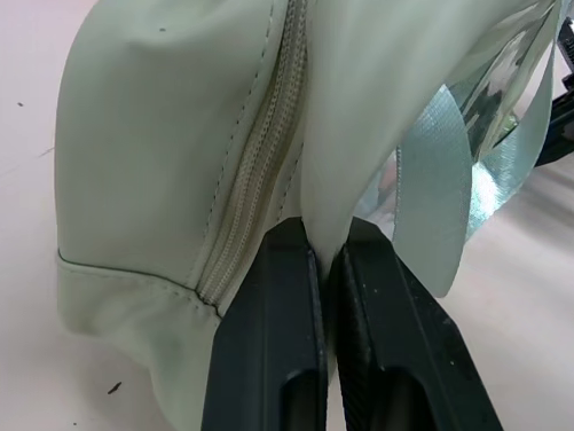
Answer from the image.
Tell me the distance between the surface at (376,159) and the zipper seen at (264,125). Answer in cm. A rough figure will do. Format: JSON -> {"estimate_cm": 3}
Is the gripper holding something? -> Yes, its dark jaws are pinching some soft, pale material.
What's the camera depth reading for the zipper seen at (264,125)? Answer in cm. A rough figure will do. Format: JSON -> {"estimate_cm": 10}
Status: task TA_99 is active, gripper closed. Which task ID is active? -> TA_99
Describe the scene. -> Two dark gripper jaws pinch a soft, pale green item that looks like a bag or pouch, with stitched seams and a zipper. A shiny, light bluish strip curves behind it on the right, near a black object at the edge. The surface underneath is pale, with a few small dark specks.
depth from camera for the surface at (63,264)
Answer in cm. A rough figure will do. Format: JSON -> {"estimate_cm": 12}
